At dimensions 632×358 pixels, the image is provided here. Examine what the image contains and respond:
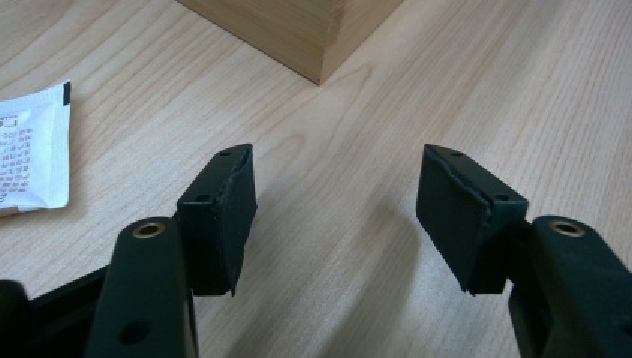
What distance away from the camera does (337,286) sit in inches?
3.88

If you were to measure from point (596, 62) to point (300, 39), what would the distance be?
15.0 centimetres

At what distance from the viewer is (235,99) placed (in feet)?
0.412

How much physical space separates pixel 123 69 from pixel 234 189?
92 millimetres

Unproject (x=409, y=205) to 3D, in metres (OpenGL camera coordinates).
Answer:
(0.033, -0.009, -0.113)

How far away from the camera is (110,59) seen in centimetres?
12.9

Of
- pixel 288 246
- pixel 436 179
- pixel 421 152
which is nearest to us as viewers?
pixel 436 179

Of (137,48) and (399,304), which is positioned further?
(137,48)

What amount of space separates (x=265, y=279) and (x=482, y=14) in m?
0.169

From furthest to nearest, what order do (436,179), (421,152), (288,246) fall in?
1. (421,152)
2. (288,246)
3. (436,179)

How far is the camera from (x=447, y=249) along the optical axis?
7.6 centimetres

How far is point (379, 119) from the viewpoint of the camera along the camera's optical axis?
12.9cm

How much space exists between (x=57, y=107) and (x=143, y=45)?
1.65 inches

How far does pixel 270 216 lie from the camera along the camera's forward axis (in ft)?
0.348

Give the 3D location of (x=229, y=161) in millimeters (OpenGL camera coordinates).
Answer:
(-20, 4, -77)

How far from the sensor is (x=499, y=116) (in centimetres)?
13.6

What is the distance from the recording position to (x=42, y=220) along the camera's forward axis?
3.87 inches

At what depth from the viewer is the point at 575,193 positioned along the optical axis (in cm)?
12.2

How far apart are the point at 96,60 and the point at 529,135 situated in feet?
0.582

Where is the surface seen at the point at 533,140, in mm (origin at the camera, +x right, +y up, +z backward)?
(89, 16, -132)

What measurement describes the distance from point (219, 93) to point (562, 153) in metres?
0.139

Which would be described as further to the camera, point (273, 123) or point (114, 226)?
point (273, 123)

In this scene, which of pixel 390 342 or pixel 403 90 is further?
pixel 403 90
